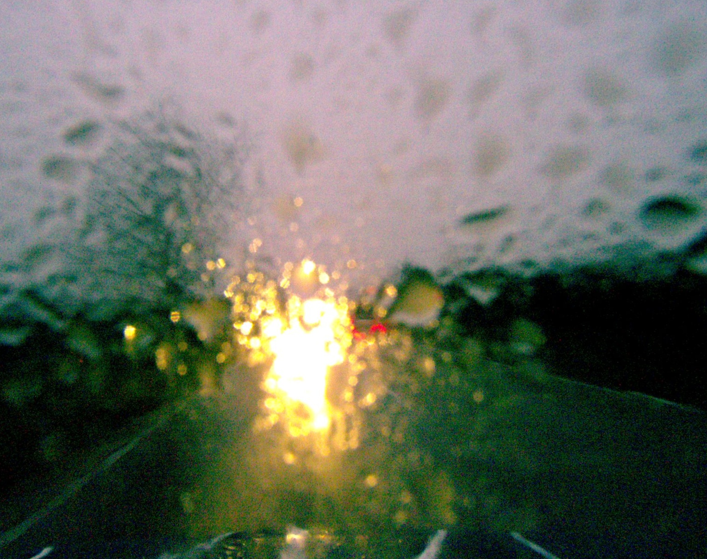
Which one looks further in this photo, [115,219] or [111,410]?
[115,219]

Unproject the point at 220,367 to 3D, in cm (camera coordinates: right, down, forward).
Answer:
(-459, 298, 1369)

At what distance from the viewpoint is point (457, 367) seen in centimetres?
1297

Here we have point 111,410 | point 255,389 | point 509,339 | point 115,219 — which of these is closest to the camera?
point 111,410

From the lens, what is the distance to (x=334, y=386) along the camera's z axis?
953 centimetres

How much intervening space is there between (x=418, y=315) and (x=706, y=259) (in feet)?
84.9

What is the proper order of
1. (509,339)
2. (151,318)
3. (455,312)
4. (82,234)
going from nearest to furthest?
(82,234) → (151,318) → (509,339) → (455,312)

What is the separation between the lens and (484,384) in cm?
980

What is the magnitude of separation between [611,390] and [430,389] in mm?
3395

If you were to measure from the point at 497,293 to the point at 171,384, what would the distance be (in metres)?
18.3

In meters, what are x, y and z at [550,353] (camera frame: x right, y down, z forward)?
(6.89, 2.69, 15.83)

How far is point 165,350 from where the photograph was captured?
18.5 m

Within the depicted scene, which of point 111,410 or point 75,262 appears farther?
point 75,262

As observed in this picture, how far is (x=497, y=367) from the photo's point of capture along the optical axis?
12.6 m

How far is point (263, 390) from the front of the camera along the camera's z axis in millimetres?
9245

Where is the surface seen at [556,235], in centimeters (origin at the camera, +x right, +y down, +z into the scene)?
(101, -21, 232)

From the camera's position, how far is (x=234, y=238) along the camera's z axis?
30323mm

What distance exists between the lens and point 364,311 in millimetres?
71403

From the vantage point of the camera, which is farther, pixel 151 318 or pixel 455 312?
pixel 455 312

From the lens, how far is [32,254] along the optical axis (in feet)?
35.4

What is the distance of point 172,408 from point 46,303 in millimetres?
7250

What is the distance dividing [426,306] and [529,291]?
15.1 m

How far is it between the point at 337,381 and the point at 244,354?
9.44 meters
